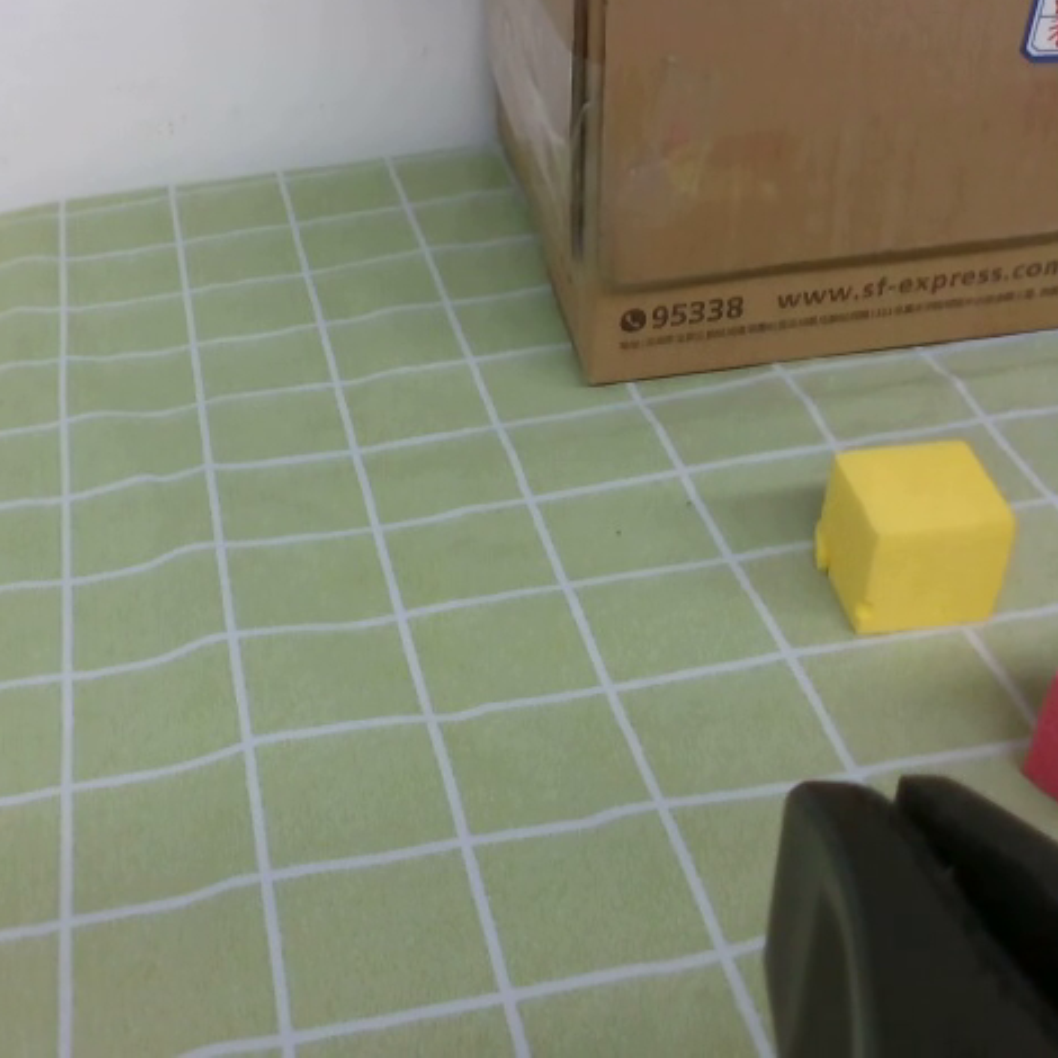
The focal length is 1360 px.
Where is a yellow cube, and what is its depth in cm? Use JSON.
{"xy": [915, 534], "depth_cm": 33.8}
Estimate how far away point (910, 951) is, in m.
0.08
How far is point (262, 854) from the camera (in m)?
0.32
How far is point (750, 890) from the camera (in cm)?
30.3
